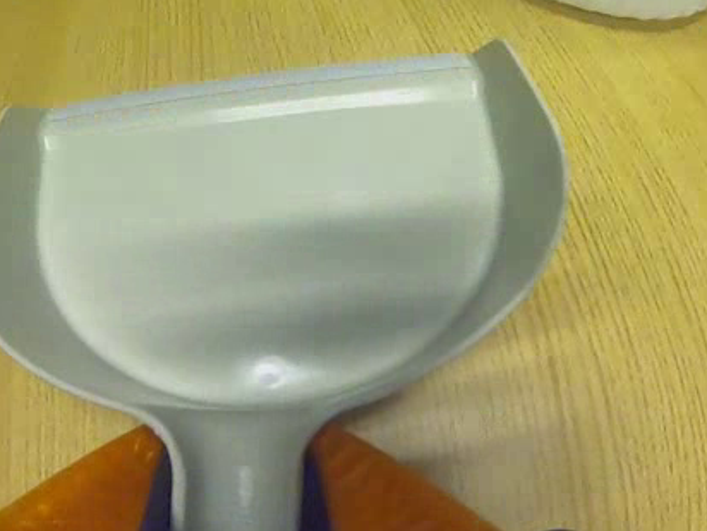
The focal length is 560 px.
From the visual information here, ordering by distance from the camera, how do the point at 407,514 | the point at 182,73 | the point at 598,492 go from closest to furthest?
the point at 407,514 < the point at 598,492 < the point at 182,73

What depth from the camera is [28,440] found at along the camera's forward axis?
15.0 cm

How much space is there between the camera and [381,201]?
0.179 metres

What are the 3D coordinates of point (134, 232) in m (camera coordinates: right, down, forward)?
(-0.073, -0.011, 0.174)

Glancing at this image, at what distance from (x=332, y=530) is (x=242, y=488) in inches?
1.05

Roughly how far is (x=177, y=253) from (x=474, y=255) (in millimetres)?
95

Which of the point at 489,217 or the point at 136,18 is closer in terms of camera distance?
the point at 489,217

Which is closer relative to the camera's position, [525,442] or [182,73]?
[525,442]

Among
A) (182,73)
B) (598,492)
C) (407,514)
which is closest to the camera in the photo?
(407,514)

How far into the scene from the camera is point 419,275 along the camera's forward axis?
0.552 ft

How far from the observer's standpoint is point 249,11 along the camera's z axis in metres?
0.237

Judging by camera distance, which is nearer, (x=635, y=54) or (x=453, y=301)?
(x=453, y=301)

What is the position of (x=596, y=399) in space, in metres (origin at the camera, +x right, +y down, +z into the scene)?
(0.078, 0.049, 0.158)

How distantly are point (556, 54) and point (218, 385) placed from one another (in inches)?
8.22

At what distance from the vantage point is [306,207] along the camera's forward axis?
178mm

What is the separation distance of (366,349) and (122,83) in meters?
0.169

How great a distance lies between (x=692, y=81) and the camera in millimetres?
217

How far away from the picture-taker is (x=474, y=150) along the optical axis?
0.184m

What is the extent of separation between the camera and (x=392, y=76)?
0.190m

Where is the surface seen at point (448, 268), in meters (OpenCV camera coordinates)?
(0.030, 0.002, 0.169)

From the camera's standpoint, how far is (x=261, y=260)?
0.561ft

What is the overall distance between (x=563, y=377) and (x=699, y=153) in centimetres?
12.6

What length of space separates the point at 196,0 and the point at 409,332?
214mm
